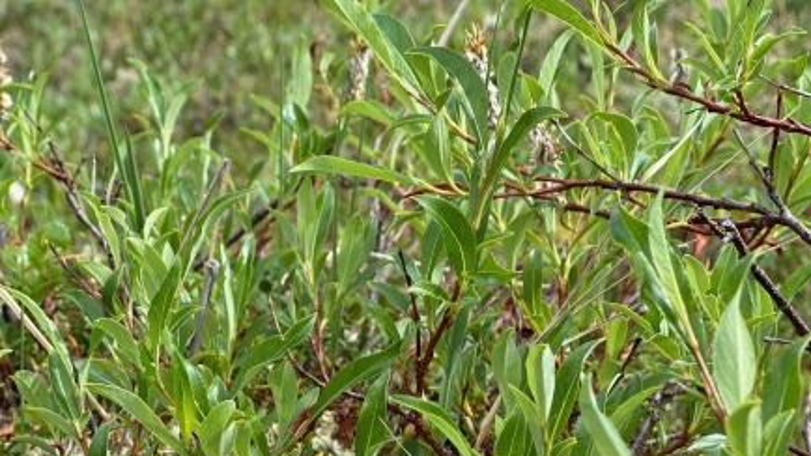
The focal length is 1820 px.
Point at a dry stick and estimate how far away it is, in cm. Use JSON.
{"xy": [800, 326], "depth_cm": 60.5}
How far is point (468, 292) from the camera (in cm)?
64.4
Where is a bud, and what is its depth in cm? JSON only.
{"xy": [359, 68], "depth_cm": 82.5}
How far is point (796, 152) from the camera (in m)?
0.72
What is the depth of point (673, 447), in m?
0.68
